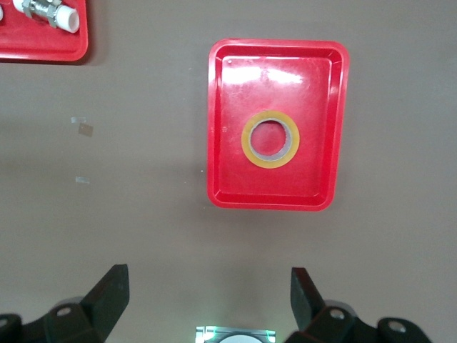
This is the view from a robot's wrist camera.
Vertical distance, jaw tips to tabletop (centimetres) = 44
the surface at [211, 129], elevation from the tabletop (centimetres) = 3
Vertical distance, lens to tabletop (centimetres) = 58
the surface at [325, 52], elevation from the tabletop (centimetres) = 2
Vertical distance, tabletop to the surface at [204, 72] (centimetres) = 0
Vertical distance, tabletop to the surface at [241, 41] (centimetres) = 3
